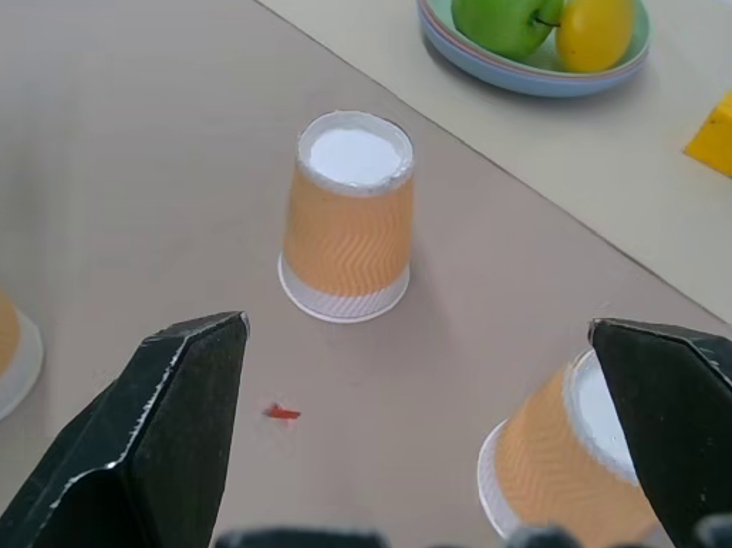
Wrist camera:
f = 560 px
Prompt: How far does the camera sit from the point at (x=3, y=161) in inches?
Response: 13.3 inches

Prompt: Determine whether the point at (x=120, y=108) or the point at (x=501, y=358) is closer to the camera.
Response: The point at (x=501, y=358)

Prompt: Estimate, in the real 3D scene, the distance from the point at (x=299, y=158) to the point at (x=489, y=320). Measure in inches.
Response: 5.4 inches

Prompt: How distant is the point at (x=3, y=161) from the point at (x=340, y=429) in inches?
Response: 10.2 inches

